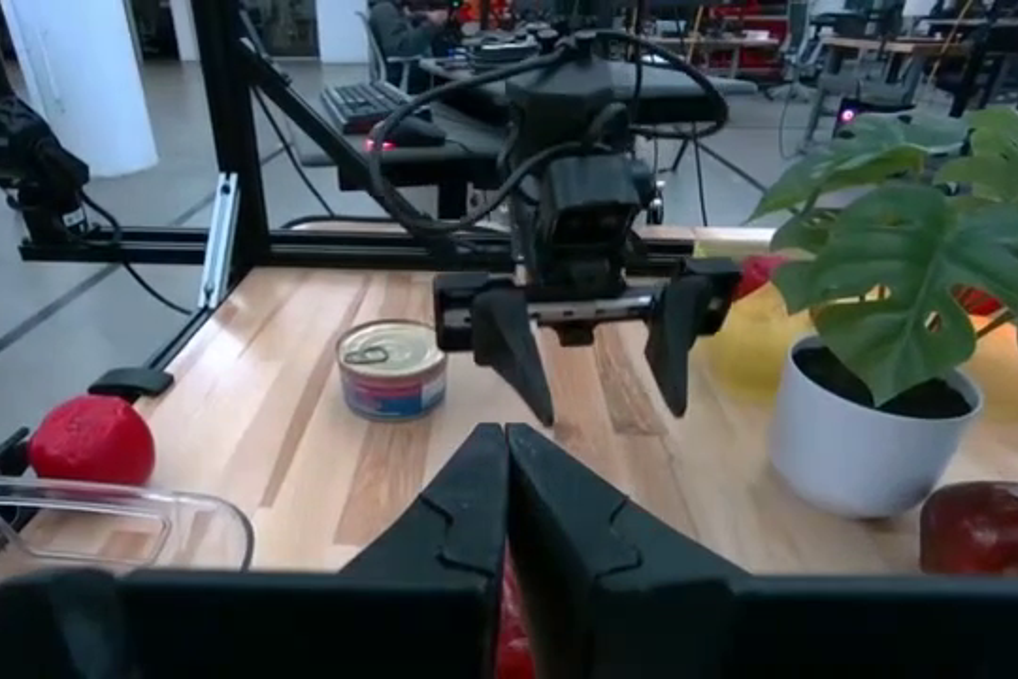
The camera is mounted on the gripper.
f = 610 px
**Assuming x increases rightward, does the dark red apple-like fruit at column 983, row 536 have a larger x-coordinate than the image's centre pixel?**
yes

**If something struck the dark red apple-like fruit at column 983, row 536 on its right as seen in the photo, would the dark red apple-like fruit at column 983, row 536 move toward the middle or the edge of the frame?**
the middle

